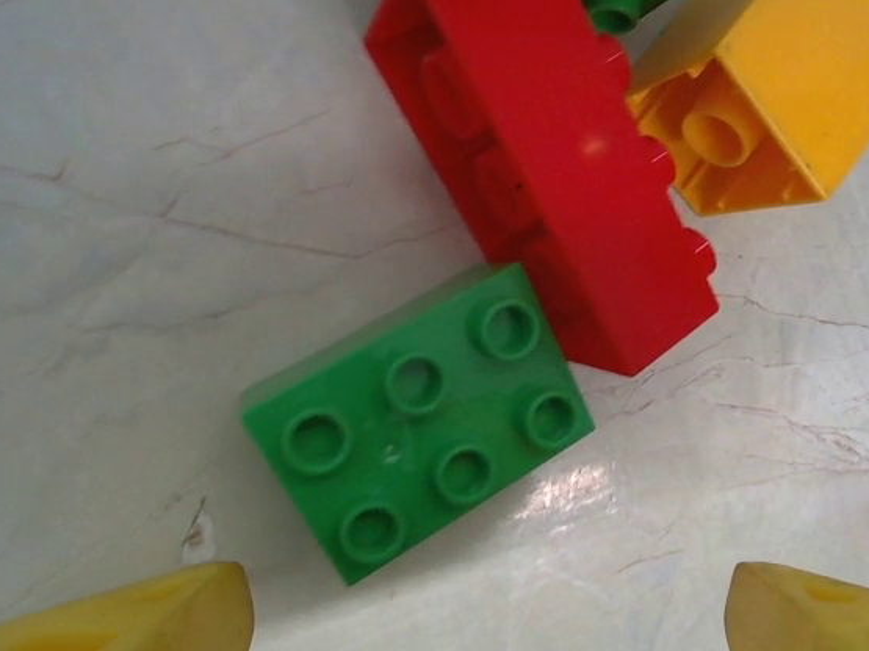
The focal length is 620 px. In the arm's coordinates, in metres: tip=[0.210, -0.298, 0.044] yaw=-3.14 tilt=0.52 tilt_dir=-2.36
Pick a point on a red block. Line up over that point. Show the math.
Red block: pixel (509, 88)
Going straight down, the gripper lands at: (435, 536)
Offset right in the image ≈ -0.001 m
Offset up in the image ≈ 0.072 m
Image right, in the arm's axes = (cos(yaw), sin(yaw)) = (cos(-3.14), sin(-3.14)) = (-1.000, -0.002)
Image up, in the arm's axes = (-sin(yaw), cos(yaw)) = (0.002, -1.000)
Move = offset right × image right + offset up × image up = -0.001 × (-1.000, -0.002) + 0.072 × (0.002, -1.000) = (0.001, -0.072) m
New position = tip + move = (0.210, -0.298) + (0.001, -0.072) = (0.211, -0.370) m
Length of the move = √(0.001² + (-0.072)²) = 0.072 m
Lined up to begin with (within 0.02 m)? 0.072 ≥ 0.02, so no
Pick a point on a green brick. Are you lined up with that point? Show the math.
Green brick: pixel (404, 424)
Going straight down, the gripper lands at: (435, 536)
Offset right in the image ≈ -0.012 m
Offset up in the image ≈ 0.026 m
Image right, in the arm's axes = (cos(yaw), sin(yaw)) = (cos(-3.14), sin(-3.14)) = (-1.000, -0.002)
Image up, in the arm's axes = (-sin(yaw), cos(yaw)) = (0.002, -1.000)
Move = offset right × image right + offset up × image up = -0.012 × (-1.000, -0.002) + 0.026 × (0.002, -1.000) = (0.012, -0.026) m
New position = tip + move = (0.210, -0.298) + (0.012, -0.026) = (0.222, -0.324) m
Length of the move = √(0.012² + (-0.026)²) = 0.029 m
Lined up (within 0.02 m)? 0.029 ≥ 0.02, so no
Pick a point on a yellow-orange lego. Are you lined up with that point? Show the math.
Yellow-orange lego: pixel (766, 88)
Going straight down, the gripper lands at: (435, 536)
Offset right in the image ≈ 0.041 m
Offset up in the image ≈ 0.076 m
Image right, in the arm's axes = (cos(yaw), sin(yaw)) = (cos(-3.14), sin(-3.14)) = (-1.000, -0.002)
Image up, in the arm's axes = (-sin(yaw), cos(yaw)) = (0.002, -1.000)
Move = offset right × image right + offset up × image up = 0.041 × (-1.000, -0.002) + 0.076 × (0.002, -1.000) = (-0.041, -0.076) m
New position = tip + move = (0.210, -0.298) + (-0.041, -0.076) = (0.169, -0.374) m
Length of the move = √((-0.041)² + (-0.076)²) = 0.086 m
Lined up (within 0.02 m)? 0.086 ≥ 0.02, so no
